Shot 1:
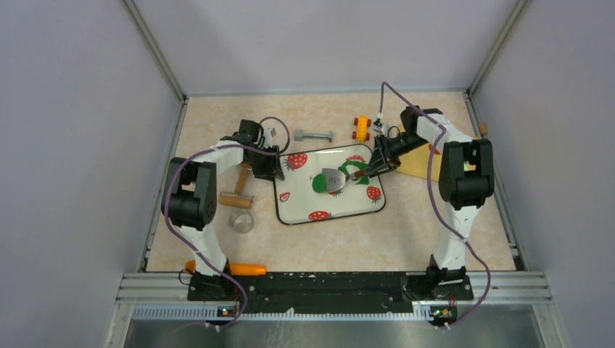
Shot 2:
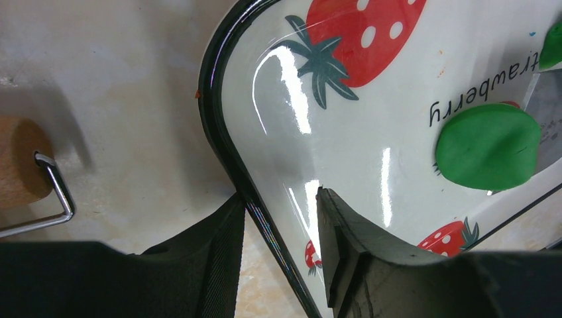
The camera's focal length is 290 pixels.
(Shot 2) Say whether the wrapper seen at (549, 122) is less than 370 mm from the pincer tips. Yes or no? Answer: yes
